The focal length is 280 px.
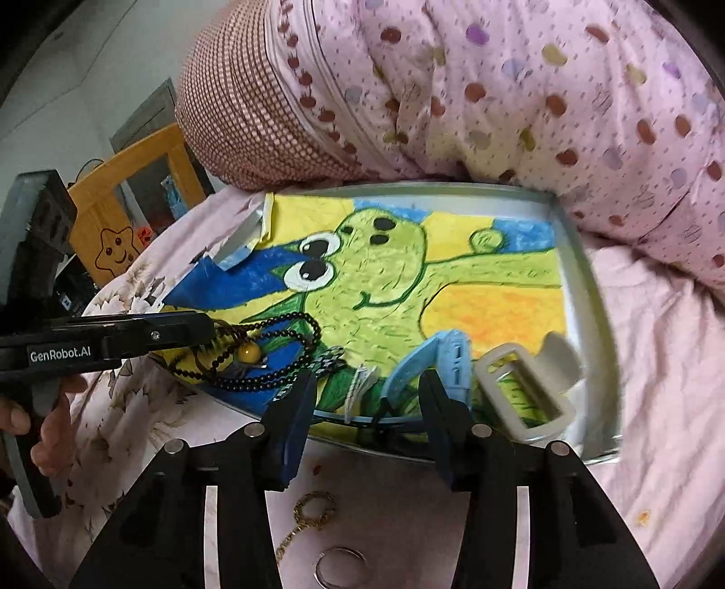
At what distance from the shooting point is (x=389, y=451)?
12.0cm

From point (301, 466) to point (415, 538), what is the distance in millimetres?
80

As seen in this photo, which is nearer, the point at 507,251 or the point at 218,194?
the point at 507,251

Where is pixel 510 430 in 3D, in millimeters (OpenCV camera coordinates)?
(66, 57, 105)

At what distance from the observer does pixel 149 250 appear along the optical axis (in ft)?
1.140

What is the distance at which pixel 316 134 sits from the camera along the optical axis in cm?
27.4

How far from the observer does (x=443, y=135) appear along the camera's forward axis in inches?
8.53

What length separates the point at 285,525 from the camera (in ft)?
0.391

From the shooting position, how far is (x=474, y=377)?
0.129 m

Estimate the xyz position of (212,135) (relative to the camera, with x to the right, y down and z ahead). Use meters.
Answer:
(-0.232, -0.259, 0.319)

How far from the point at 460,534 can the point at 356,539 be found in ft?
0.181

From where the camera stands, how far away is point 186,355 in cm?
19.8

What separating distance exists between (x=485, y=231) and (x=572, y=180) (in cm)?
10.4

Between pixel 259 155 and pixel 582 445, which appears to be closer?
pixel 582 445

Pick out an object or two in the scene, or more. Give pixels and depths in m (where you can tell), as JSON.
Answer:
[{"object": "gold chain", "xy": [307, 517]}, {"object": "silver ring", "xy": [340, 566]}, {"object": "tray", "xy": [584, 276], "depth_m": 0.162}, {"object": "pink bedsheet", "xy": [657, 407]}, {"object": "silver hair clip", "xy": [360, 385], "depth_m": 0.158}]

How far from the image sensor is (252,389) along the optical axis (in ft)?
0.615

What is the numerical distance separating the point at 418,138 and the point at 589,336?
243 mm
